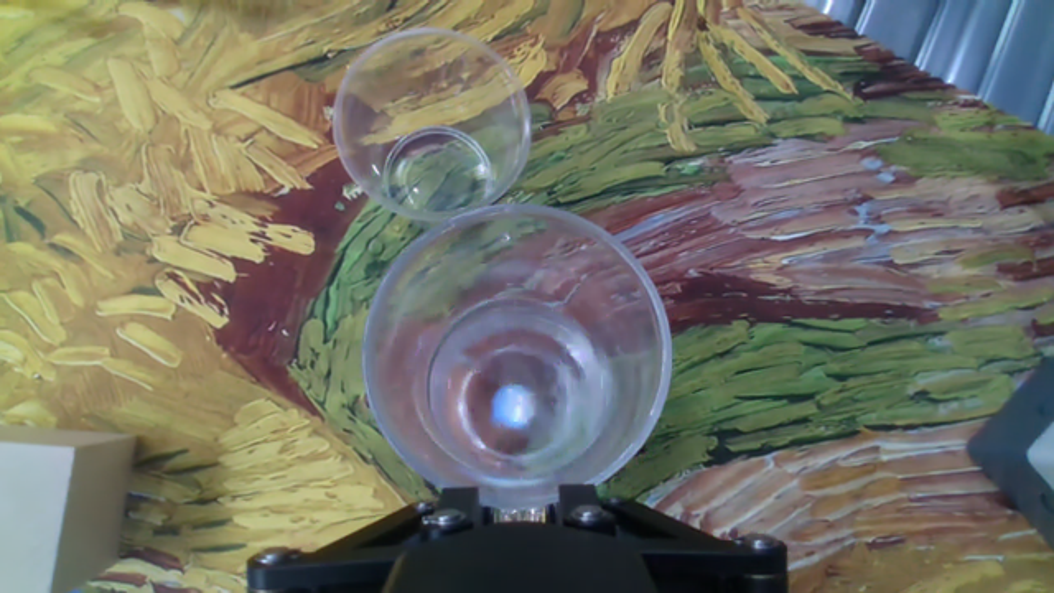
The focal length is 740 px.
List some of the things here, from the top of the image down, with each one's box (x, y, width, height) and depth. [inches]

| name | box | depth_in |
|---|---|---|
| corrugated metal panel | [916, 0, 95, 92] | 16.5 |
| corrugated metal panel | [980, 0, 74, 122] | 16.6 |
| white box | [0, 427, 135, 166] | 11.2 |

